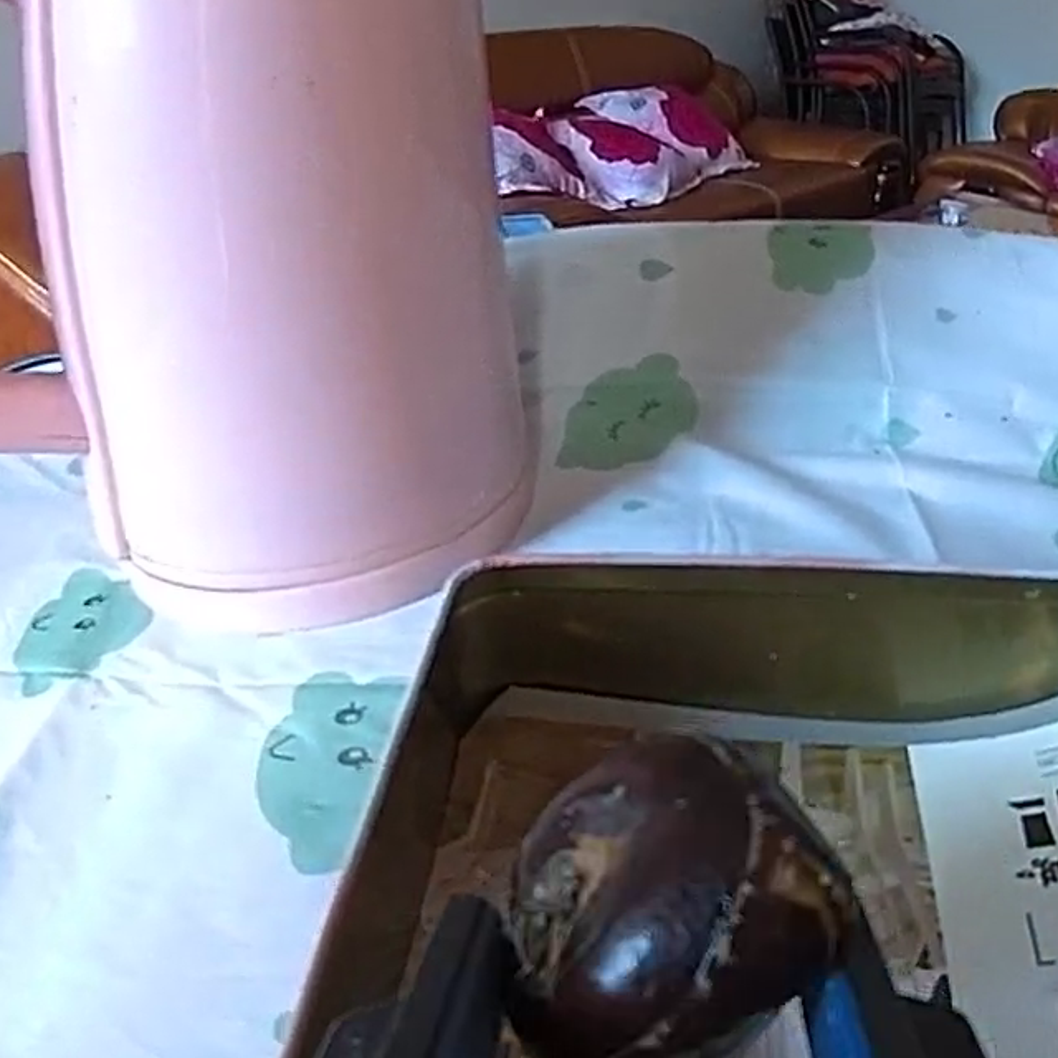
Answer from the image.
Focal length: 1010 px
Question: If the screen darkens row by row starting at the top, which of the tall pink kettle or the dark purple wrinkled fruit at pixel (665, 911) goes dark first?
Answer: the tall pink kettle

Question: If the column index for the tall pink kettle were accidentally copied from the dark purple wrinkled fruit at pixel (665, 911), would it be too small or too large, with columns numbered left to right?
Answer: too large

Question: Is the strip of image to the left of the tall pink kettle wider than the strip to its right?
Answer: no

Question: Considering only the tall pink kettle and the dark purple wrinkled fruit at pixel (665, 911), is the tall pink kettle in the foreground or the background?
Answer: the background

